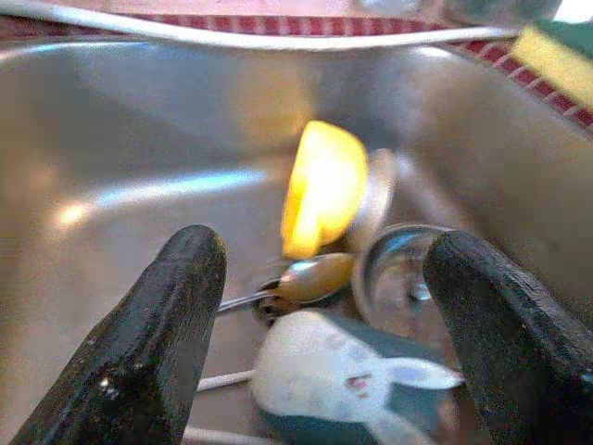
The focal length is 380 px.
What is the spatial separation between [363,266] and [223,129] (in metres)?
0.162

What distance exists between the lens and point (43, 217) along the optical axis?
0.268m

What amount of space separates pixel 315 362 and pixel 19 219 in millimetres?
221

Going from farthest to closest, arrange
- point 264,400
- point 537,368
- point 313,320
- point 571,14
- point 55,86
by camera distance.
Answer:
point 571,14 → point 55,86 → point 313,320 → point 264,400 → point 537,368

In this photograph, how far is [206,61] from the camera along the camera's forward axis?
0.270 m

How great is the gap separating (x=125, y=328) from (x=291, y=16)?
293 millimetres

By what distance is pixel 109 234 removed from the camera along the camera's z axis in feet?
0.992

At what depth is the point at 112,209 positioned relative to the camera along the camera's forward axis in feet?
1.001

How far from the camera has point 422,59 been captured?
318 mm

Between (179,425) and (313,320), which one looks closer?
(179,425)

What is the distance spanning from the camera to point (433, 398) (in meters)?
0.176

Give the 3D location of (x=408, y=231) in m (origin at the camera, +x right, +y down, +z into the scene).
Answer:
(0.094, 0.010, 0.331)

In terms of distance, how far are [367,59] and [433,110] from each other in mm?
84

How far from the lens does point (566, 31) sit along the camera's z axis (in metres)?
0.268

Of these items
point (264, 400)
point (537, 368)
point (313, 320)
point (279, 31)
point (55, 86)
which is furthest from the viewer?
point (279, 31)

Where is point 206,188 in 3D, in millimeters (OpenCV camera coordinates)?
(-86, -29, 337)

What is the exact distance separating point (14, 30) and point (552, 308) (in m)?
0.299

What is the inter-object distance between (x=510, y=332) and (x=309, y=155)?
222mm

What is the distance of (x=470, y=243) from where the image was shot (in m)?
0.090

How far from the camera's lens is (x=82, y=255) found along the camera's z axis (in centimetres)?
28.9

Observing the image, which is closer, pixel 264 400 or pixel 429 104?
pixel 264 400

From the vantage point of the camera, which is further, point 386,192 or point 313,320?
point 386,192

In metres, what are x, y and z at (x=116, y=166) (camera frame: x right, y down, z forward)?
(-0.148, -0.043, 0.297)
